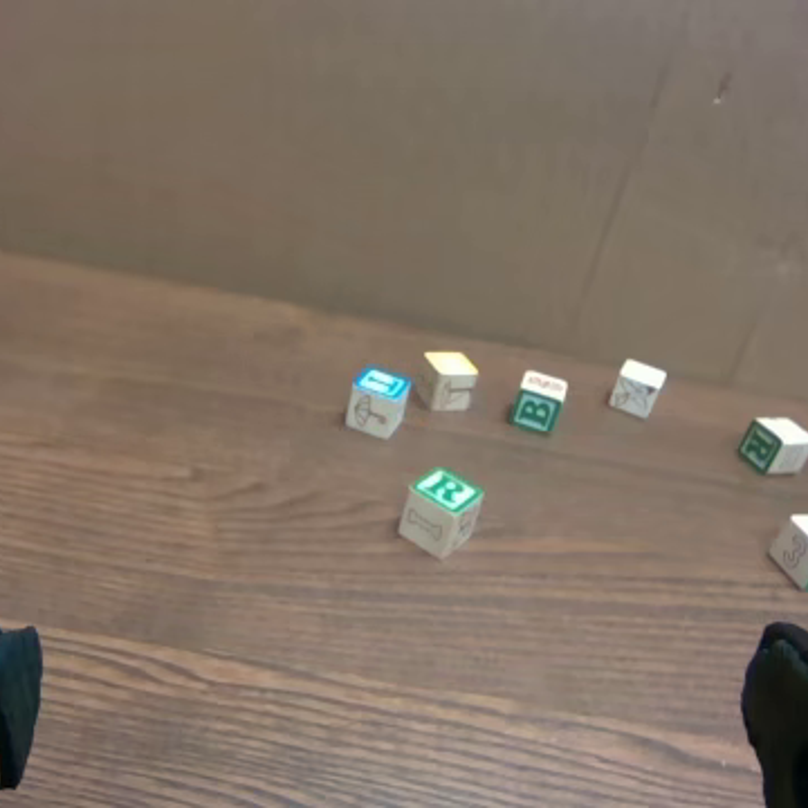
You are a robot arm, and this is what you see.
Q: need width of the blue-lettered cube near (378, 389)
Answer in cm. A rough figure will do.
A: 3 centimeters
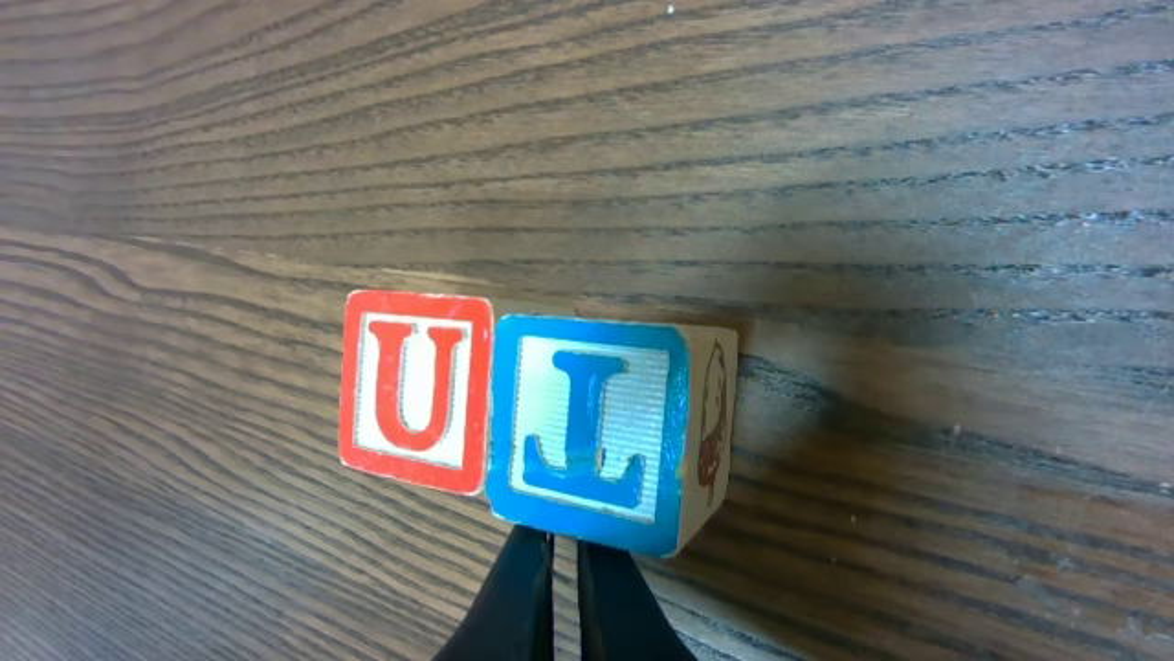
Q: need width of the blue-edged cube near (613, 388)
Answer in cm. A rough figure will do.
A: 4 centimeters
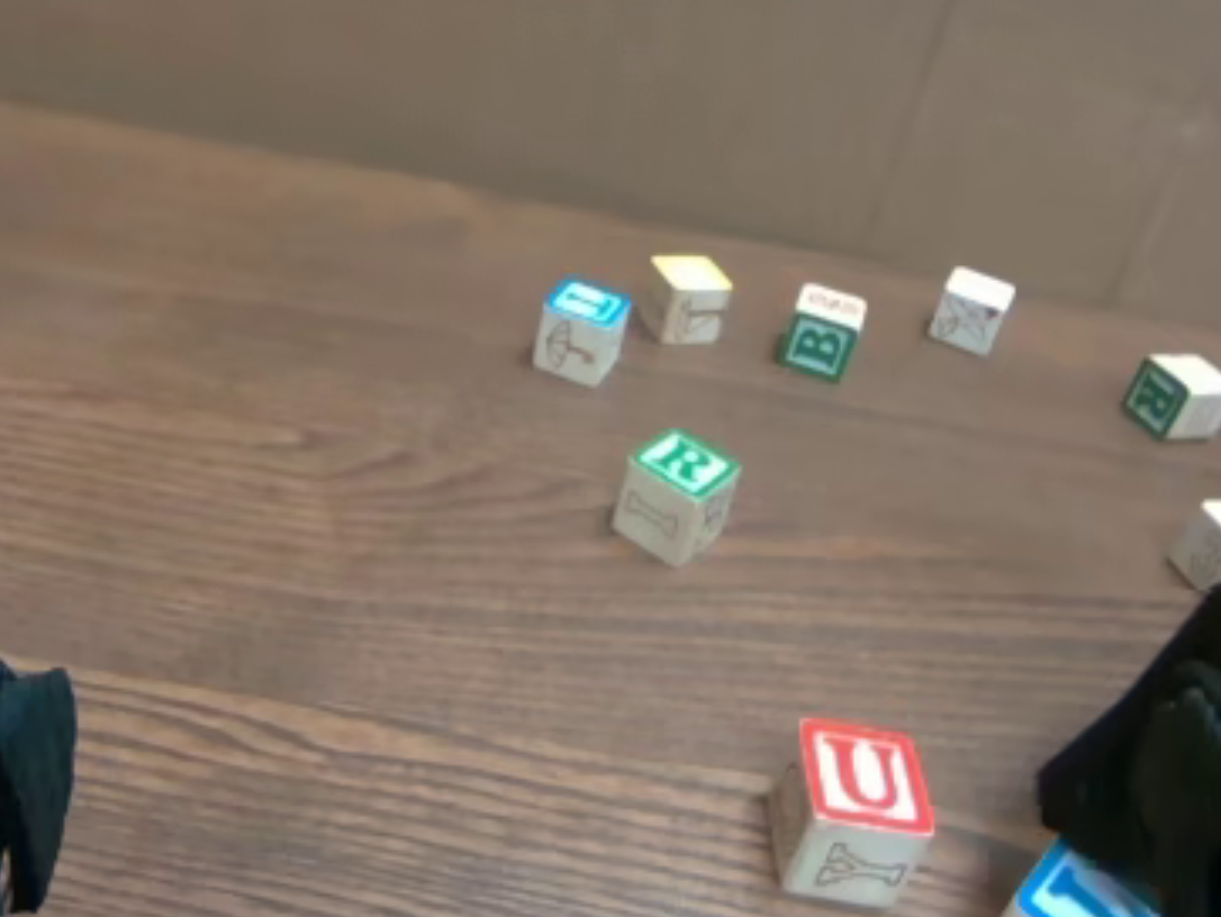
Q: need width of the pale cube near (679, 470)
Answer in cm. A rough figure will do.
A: 4 centimeters
